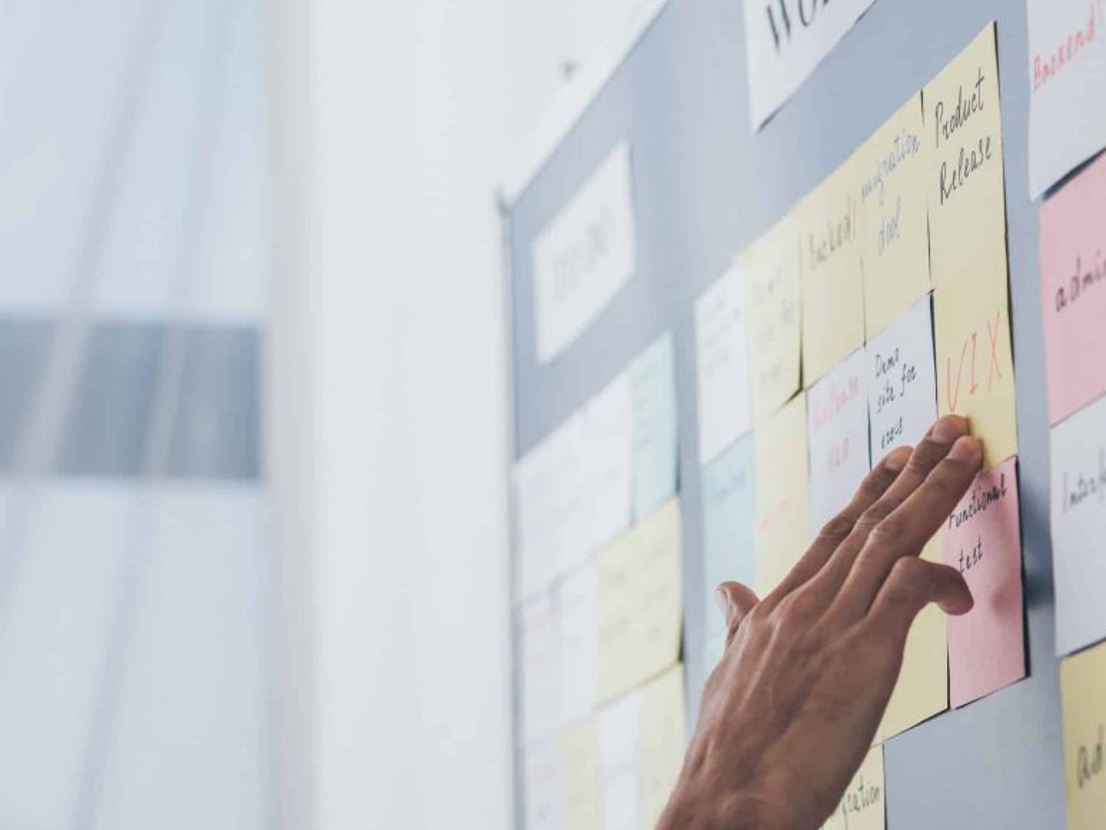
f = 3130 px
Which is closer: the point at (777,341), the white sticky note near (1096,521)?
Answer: white sticky note near (1096,521)
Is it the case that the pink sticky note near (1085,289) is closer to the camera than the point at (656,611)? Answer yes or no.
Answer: Yes.
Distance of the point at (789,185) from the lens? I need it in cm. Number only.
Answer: 116.0
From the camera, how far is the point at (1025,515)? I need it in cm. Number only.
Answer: 97.5
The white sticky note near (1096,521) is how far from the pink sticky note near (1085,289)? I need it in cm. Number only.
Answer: 7.0
